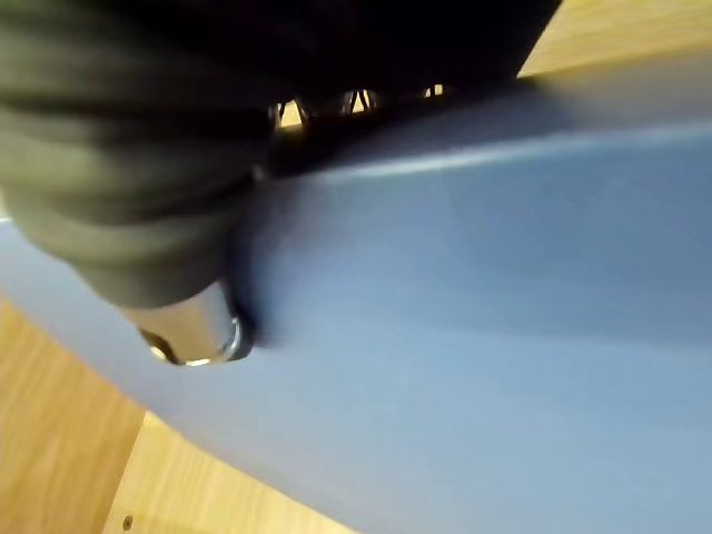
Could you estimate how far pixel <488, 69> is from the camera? about 68 mm
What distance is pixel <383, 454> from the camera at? about 117 mm
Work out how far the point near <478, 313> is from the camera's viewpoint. about 60 mm
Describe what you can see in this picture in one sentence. A blurry, ribbed dark part with a shiny metallic tip is in front of a large, smooth blue surface, with light wood visible around the edges.
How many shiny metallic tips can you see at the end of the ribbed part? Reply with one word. One
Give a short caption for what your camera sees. Ribbed part with shiny tip against blue surface
